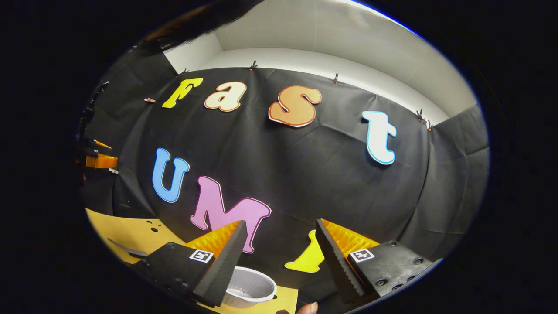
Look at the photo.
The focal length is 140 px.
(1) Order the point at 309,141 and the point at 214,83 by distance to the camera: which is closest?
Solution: point at 309,141
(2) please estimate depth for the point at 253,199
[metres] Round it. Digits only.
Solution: 0.43
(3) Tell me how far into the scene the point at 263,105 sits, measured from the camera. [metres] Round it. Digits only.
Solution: 0.51
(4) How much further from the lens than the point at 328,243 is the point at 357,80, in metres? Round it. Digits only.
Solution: 0.41
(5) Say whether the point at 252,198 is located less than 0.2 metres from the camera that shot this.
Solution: No
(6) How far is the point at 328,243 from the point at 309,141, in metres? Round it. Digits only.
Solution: 0.38
